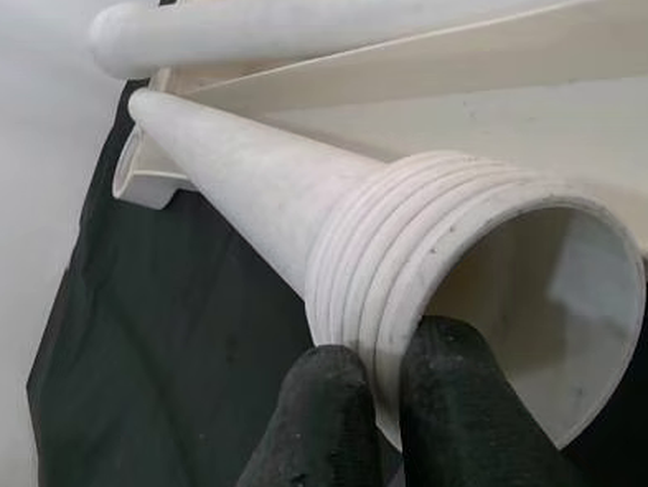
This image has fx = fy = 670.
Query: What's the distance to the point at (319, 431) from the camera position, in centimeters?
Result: 6.8 centimeters.
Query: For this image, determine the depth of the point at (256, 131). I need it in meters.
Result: 0.200 meters.
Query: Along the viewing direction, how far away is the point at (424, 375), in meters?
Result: 0.077 meters.
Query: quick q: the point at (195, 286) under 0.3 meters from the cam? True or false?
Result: False.
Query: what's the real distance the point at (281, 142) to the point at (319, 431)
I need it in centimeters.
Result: 12.2 centimeters.
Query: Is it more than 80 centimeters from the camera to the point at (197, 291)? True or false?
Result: False.
